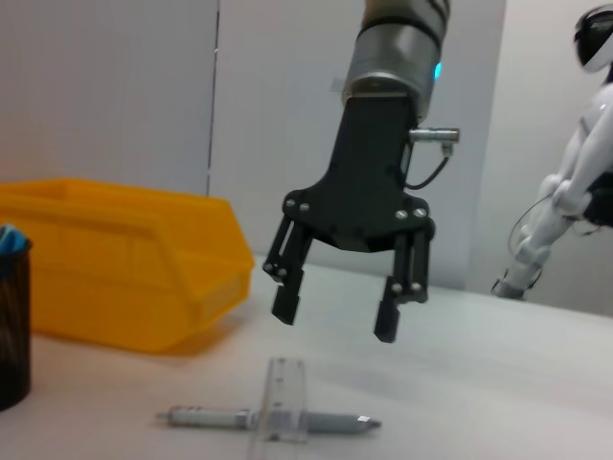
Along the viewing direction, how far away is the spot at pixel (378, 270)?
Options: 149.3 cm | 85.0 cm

85.0 cm

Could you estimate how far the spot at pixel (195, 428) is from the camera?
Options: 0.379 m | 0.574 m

0.379 m

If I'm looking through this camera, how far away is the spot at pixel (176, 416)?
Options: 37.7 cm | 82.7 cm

37.7 cm

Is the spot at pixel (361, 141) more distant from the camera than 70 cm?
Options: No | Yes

No

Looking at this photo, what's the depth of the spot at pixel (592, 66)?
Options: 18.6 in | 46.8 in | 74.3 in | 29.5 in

74.3 in

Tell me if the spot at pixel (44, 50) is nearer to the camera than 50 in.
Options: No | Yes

Yes

